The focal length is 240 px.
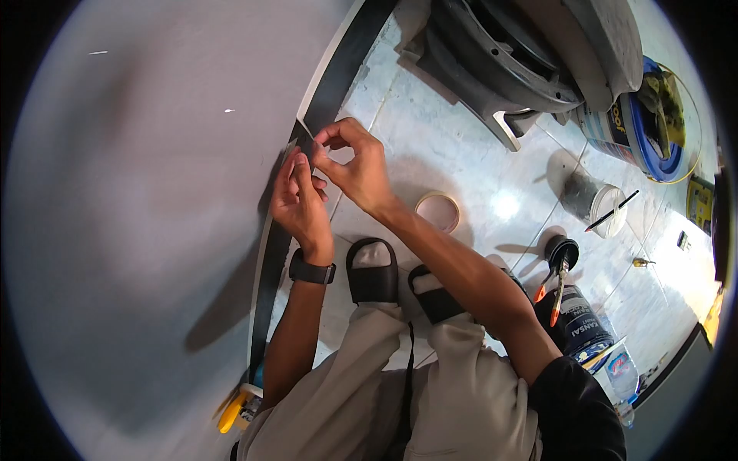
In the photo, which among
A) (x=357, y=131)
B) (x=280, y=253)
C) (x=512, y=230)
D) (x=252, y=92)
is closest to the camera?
(x=252, y=92)

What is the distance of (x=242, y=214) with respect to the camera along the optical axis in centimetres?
28.0

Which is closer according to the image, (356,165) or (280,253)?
(356,165)

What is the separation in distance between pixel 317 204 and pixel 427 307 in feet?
1.096

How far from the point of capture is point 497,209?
15.91 inches

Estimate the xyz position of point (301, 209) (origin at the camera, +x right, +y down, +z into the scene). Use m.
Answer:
(-0.083, -0.023, 0.289)

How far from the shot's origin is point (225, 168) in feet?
0.681

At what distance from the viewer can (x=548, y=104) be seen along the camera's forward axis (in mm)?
209

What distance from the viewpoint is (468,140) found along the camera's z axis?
1.218 ft

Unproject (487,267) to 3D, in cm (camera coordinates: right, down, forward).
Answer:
(15.2, 5.1, 27.3)

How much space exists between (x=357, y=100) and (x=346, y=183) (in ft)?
0.642

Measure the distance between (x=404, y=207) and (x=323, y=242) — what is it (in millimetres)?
116

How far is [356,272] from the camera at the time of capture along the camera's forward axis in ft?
1.593

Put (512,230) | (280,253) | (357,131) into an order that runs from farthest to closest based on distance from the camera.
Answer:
(280,253) > (512,230) > (357,131)

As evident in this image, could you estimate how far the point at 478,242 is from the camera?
436mm

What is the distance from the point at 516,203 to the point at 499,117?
184mm

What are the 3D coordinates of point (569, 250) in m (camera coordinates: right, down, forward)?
(0.411, 0.045, 0.352)

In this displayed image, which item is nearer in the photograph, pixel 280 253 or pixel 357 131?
pixel 357 131

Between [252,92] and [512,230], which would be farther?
[512,230]

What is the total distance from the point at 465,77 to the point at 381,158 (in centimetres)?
16.2

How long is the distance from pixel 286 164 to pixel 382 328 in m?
0.296

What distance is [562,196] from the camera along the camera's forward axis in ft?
1.157

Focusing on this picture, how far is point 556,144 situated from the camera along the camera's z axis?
0.324 metres
